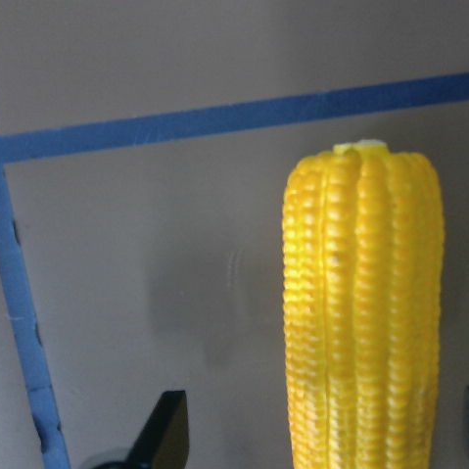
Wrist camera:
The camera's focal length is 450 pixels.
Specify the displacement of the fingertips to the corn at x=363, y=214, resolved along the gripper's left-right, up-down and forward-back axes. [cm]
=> Right by 0.9 cm; up by 6.7 cm; back by 3.0 cm.
